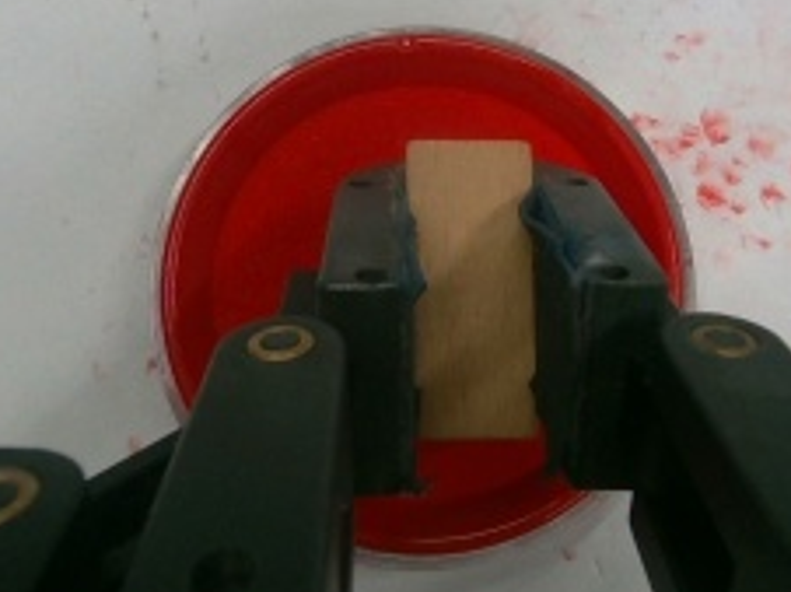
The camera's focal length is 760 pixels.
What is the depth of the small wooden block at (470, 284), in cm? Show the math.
Actual size: about 3.9 cm
Endpoints: (468, 140), (474, 434)
Apparent size = sqrt((474 - 468)^2 + (434 - 140)^2) = 294 px
Depth = focal length * actual size / apparent size = 760 * 3.9 / 294 = 10.1 cm
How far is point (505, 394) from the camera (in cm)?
10.0
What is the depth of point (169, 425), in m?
0.123
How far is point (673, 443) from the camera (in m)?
0.077
